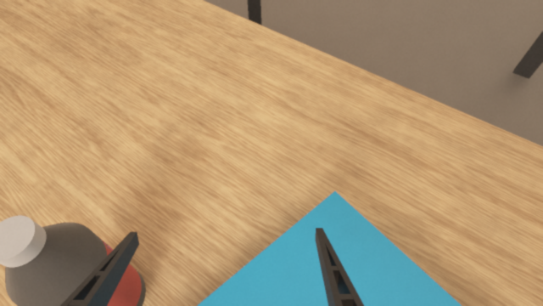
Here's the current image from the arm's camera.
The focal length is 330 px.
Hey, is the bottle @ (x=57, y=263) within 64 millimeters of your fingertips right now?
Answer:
No.
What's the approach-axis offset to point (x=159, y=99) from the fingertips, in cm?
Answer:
Approximately 38.1 centimeters.
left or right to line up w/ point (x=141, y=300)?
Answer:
I'm going with left.
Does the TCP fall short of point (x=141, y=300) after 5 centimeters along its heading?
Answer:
Yes.
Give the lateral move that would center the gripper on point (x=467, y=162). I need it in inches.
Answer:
About 11.3 inches right, I think.
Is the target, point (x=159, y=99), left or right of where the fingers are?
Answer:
Confirmed: left.
